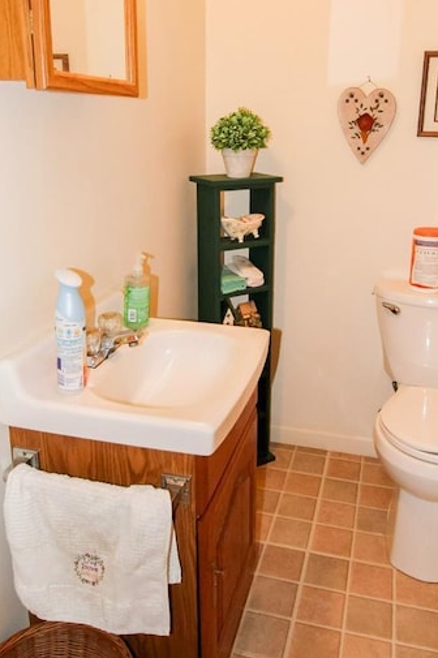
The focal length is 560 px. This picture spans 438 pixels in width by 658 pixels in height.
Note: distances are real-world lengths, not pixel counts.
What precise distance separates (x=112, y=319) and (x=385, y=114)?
127 centimetres

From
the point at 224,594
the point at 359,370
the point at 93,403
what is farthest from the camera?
the point at 359,370

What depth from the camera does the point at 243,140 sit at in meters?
1.95

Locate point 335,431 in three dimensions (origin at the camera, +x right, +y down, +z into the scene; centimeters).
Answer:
(52, 44, 252)

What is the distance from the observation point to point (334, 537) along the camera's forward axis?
206 centimetres

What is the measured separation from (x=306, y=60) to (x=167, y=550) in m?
1.73

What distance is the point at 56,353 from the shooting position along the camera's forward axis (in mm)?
1261

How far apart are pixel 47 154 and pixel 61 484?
702 millimetres

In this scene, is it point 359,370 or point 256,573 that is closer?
point 256,573

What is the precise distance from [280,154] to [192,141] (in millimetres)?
357

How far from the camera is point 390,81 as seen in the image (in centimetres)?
194

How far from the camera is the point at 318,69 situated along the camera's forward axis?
6.55 feet

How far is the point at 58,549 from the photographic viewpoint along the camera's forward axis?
122 cm

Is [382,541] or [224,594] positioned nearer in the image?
[224,594]

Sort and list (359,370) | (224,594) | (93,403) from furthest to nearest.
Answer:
1. (359,370)
2. (224,594)
3. (93,403)

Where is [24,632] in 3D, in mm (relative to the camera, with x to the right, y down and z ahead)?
(-411, 639, 1316)

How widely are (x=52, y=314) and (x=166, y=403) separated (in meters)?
0.36

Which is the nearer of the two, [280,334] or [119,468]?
[119,468]

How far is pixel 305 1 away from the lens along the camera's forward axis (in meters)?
1.94

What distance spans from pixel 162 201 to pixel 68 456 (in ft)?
3.15

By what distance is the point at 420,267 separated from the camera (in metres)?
1.99

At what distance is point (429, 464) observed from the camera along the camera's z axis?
1.69 meters

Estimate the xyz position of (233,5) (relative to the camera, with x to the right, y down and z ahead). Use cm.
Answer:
(6, -125, 202)
